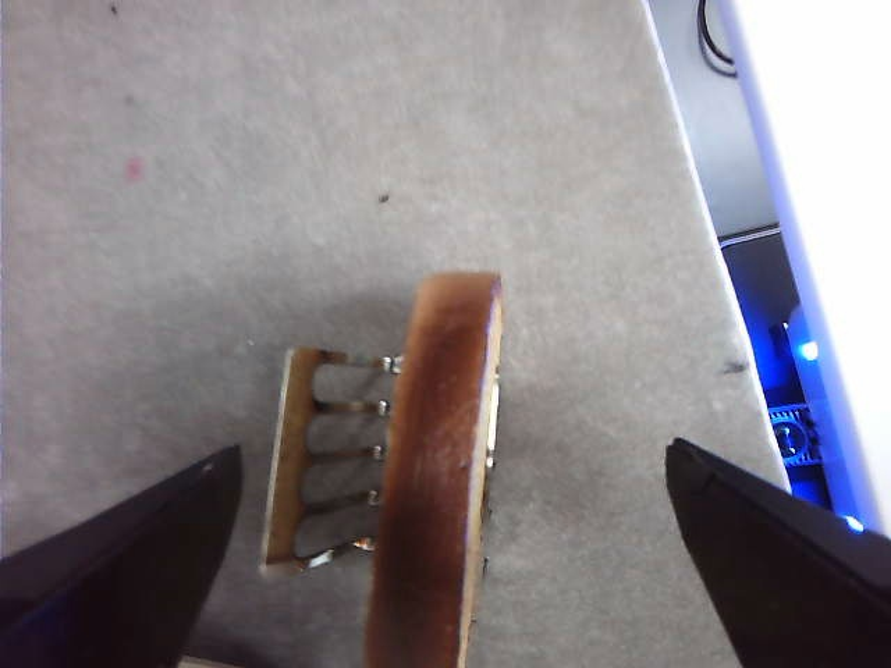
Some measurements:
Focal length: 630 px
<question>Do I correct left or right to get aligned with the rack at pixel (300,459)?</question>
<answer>Looks like left.</answer>
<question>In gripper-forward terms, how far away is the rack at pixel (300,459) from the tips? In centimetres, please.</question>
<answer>The rack at pixel (300,459): 8.3 centimetres.</answer>
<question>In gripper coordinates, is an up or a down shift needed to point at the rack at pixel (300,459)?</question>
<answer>You'd move down.</answer>
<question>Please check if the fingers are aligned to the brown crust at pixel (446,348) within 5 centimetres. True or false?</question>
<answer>True</answer>
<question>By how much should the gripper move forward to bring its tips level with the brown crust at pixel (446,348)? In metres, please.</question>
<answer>Roughly 0.008 metres ahead of the tips.</answer>
